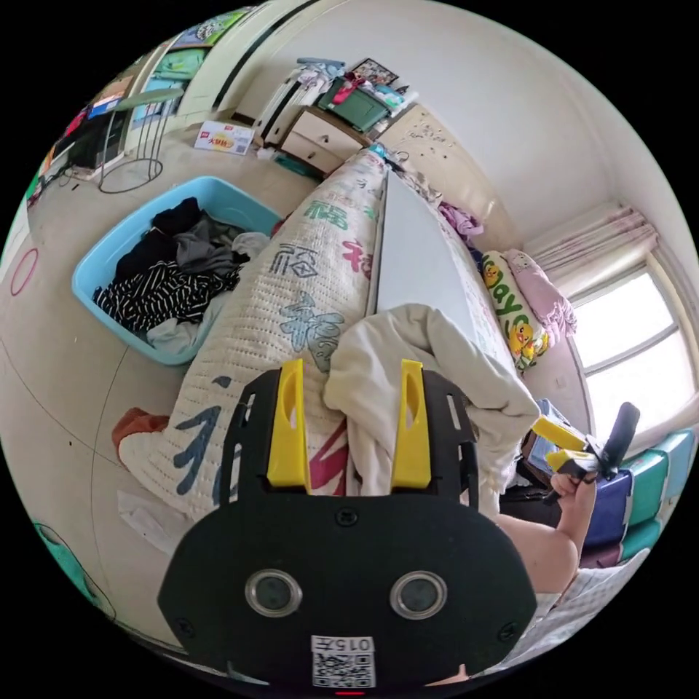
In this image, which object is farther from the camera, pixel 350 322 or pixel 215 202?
pixel 215 202

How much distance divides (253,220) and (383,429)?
26.07 inches

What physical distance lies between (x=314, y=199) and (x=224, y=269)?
278 millimetres

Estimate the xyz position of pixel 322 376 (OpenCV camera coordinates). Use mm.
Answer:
(-28, 20, 193)

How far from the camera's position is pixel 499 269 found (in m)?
1.265

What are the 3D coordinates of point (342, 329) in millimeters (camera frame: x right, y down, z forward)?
(-10, -30, 229)

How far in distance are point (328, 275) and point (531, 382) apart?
185.9 centimetres

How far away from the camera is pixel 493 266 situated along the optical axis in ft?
4.314

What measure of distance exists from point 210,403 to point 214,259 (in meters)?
0.473

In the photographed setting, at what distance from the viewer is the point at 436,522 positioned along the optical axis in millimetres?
42

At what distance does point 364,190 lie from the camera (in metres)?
0.512

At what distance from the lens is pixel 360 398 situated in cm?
16.8

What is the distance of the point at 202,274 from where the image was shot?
38.2cm

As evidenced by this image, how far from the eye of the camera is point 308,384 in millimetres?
179

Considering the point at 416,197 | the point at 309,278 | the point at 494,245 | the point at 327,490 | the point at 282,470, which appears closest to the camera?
the point at 282,470

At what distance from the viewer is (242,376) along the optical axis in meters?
0.148

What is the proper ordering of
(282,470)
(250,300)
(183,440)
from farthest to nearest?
1. (250,300)
2. (183,440)
3. (282,470)

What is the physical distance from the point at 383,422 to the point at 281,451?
110 millimetres

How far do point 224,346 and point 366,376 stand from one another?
5.12 inches

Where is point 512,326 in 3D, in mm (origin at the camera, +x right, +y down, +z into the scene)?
(1069, -194, 1096)

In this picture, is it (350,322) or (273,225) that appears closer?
(350,322)

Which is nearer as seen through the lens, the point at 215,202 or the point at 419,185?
the point at 215,202

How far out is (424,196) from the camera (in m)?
1.152
